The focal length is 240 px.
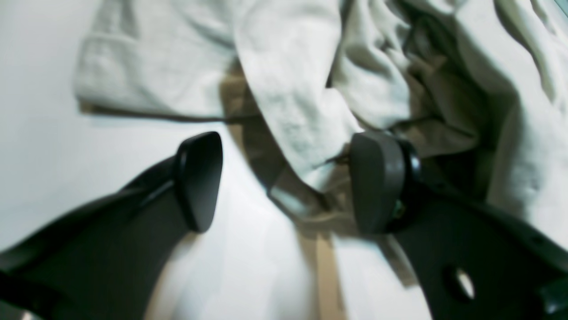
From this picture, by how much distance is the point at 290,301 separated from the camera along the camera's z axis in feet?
0.440

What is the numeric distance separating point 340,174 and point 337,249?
48 mm

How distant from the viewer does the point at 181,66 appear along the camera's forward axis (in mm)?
145

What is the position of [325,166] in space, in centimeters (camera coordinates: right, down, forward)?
(2.0, 0.2, 13.1)

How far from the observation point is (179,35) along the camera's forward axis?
0.145 meters

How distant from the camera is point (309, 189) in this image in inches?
5.67

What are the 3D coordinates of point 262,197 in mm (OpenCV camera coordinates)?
(-16, 21, 144)

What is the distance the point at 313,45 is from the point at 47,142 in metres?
0.156

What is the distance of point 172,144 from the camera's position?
0.466 feet

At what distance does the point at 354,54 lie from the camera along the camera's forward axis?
0.468 ft

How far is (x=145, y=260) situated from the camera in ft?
0.224

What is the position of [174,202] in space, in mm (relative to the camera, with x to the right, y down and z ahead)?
(-37, 13, 78)

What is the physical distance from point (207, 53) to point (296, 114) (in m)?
0.071

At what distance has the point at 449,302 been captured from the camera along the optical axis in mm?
68

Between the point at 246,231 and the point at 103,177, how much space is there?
0.273 feet

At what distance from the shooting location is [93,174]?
0.428 feet

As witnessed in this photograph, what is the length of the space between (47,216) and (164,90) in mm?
89

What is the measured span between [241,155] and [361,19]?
0.350ft
